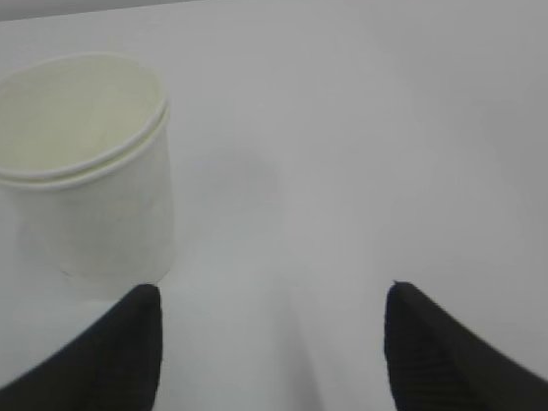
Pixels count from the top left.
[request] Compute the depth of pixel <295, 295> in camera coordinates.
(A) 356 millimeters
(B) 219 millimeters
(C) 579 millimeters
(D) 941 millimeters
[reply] B
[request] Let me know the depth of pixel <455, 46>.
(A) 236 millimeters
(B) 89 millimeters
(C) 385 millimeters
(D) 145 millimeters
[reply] C
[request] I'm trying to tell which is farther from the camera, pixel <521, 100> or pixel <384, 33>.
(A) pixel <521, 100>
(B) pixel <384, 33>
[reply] B
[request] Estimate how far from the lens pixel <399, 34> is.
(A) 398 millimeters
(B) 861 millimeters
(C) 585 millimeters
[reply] A
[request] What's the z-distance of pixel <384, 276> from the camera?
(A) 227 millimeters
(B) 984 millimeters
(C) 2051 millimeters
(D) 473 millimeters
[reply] A
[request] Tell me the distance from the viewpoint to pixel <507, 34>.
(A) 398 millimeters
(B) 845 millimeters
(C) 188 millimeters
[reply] A
